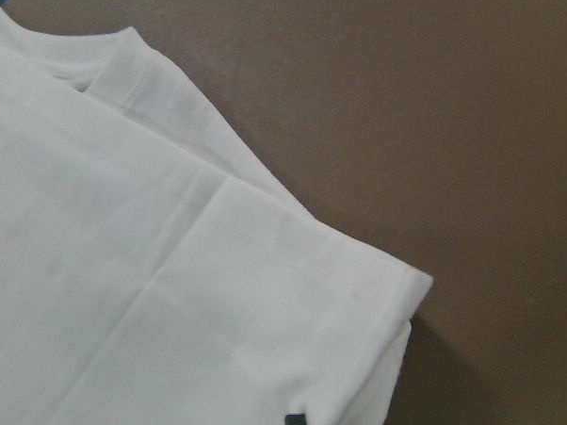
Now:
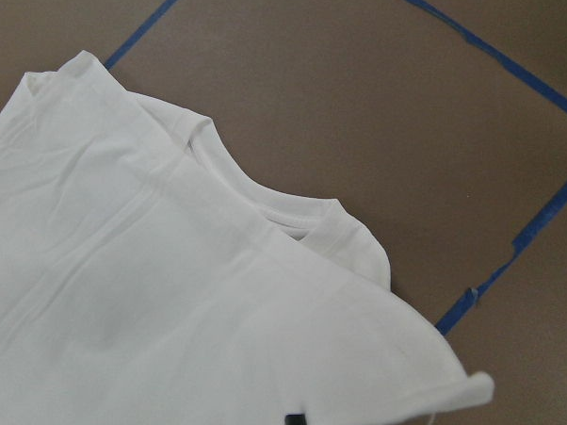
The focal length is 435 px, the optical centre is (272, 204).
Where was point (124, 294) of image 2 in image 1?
out of view
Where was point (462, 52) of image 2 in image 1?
out of view
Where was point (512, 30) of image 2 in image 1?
out of view
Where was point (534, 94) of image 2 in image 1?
out of view
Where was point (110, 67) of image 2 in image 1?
out of view
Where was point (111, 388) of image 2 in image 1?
out of view
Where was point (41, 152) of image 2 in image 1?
out of view
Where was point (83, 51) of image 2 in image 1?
out of view
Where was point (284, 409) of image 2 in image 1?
out of view
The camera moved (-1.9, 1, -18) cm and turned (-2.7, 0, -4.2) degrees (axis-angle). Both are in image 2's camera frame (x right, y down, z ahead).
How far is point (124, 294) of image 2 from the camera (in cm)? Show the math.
Same point in image 1: out of view, so can't triangulate
Depth by eye ≈ 38.3 cm
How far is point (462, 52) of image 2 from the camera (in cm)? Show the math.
Same point in image 1: out of view, so can't triangulate
Depth by eye ≈ 38.0 cm
